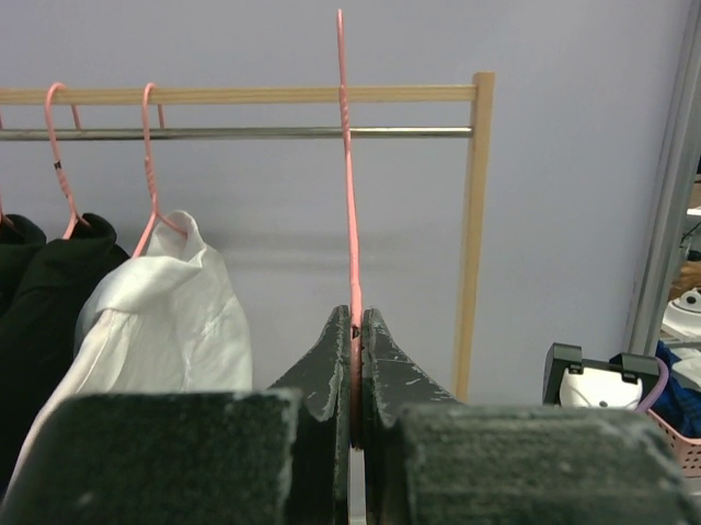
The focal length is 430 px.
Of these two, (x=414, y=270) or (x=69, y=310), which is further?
(x=414, y=270)

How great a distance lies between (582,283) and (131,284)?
0.592 metres

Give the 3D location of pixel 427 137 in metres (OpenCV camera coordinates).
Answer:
(0.061, -0.107, 0.363)

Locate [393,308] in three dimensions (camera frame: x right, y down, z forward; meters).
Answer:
(0.053, 0.065, 0.610)

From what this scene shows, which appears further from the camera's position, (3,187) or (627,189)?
(627,189)

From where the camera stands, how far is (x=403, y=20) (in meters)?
0.511

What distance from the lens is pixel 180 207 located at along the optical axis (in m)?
0.546

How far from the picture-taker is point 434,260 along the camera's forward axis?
0.596 metres

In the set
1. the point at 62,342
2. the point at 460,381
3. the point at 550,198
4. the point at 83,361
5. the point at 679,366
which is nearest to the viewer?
the point at 83,361

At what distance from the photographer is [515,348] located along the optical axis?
649 mm

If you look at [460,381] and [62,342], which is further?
[460,381]

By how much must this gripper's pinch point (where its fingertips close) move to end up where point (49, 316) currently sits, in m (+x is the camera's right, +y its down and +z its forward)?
(-0.209, 0.017, 0.138)

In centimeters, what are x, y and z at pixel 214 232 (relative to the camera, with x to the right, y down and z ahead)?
(-18.5, -4.0, 55.8)

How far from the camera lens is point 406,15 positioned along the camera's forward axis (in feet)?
1.671

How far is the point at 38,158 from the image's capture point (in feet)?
1.733

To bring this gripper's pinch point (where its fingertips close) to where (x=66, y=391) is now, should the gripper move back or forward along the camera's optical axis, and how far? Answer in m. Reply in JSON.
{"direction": "forward", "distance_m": 0.068}

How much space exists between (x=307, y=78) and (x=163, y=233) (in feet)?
0.882

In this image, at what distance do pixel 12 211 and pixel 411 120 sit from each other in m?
0.522

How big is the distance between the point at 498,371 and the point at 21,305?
1.965 feet

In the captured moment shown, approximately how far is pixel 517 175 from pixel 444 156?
105 mm

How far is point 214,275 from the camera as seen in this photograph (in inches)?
19.56

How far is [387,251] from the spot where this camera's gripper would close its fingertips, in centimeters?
44.1

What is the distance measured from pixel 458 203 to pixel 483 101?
0.778ft

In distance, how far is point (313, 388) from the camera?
3.13 inches

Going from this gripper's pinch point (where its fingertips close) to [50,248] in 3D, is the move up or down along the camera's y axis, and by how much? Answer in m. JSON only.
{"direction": "up", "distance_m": 0.030}

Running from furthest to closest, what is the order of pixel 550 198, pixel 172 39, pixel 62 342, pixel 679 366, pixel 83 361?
pixel 679 366
pixel 550 198
pixel 172 39
pixel 62 342
pixel 83 361

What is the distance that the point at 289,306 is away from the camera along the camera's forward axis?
596mm
